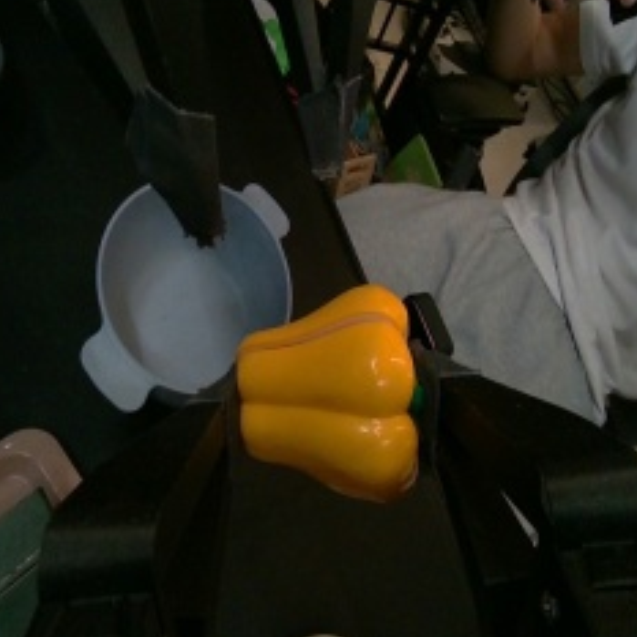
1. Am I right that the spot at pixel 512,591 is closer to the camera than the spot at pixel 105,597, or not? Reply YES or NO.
NO
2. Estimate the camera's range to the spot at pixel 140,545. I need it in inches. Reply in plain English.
The spot at pixel 140,545 is at a depth of 2.8 inches.
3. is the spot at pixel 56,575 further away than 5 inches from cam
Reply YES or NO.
NO
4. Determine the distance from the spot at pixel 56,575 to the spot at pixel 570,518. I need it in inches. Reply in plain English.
The segment joining the spot at pixel 56,575 and the spot at pixel 570,518 has a length of 3.4 inches.
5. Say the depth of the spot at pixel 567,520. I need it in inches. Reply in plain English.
The spot at pixel 567,520 has a depth from the camera of 2.9 inches.
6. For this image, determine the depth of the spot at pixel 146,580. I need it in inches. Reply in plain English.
In this image, the depth of the spot at pixel 146,580 is roughly 2.8 inches.
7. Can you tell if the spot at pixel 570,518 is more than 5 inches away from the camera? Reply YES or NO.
NO
